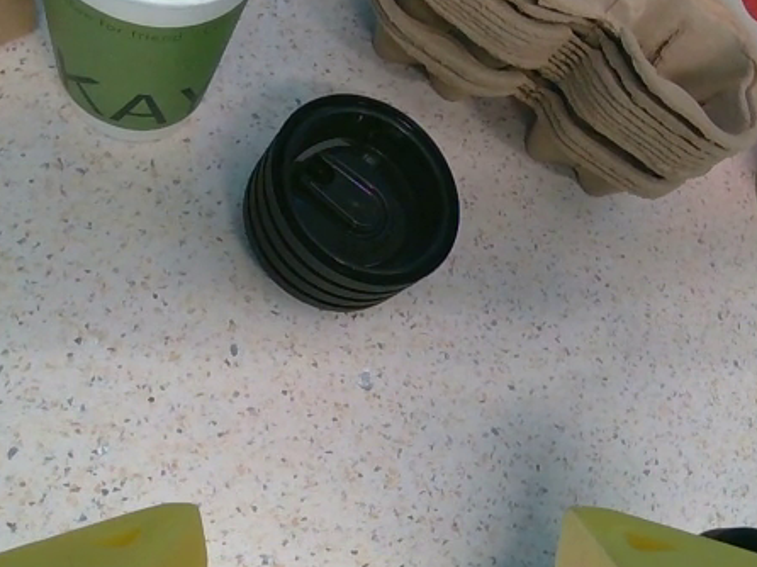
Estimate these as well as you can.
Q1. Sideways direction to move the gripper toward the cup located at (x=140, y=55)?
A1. Left

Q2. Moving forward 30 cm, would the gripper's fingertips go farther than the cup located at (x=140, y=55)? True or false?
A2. True

